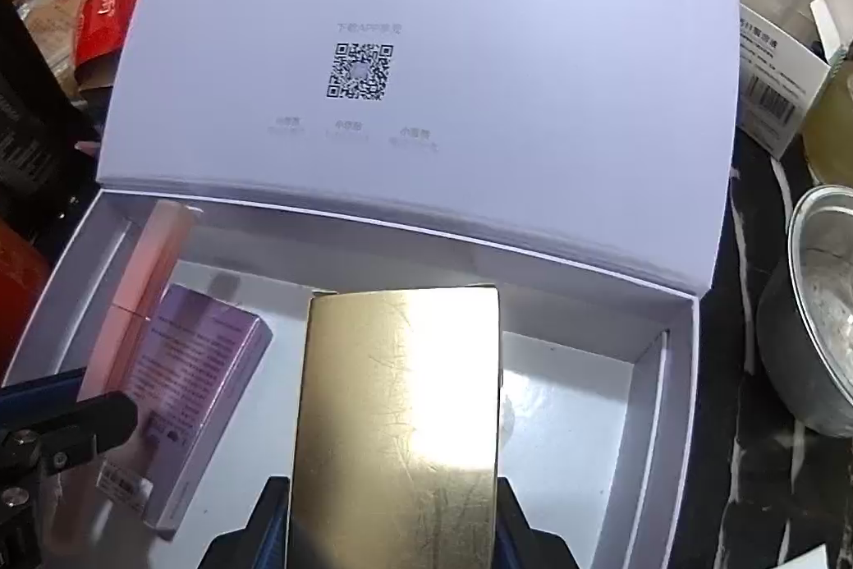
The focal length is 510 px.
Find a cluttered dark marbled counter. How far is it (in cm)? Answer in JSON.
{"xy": [777, 501], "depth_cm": 14.4}
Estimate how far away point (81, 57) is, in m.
0.17
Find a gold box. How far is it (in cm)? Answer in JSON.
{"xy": [399, 494], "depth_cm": 9.5}
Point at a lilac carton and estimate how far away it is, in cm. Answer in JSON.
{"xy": [203, 387], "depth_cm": 17.7}
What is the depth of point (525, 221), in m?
0.13
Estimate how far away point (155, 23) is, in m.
0.15
